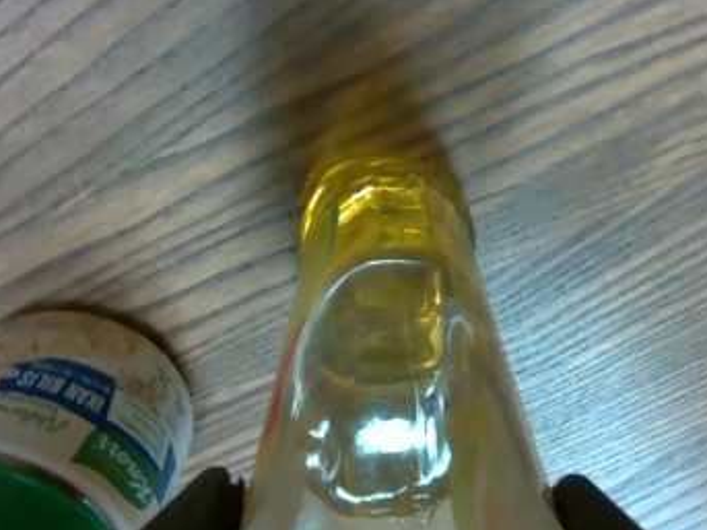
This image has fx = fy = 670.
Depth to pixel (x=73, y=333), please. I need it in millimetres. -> 185 mm
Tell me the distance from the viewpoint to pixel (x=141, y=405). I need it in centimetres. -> 17.6 cm
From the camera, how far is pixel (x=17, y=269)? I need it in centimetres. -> 19.2 cm
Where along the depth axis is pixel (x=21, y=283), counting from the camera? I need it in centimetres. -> 19.4 cm
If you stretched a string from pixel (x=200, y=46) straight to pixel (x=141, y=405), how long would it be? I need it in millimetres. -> 91 mm
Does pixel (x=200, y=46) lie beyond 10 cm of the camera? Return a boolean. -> True
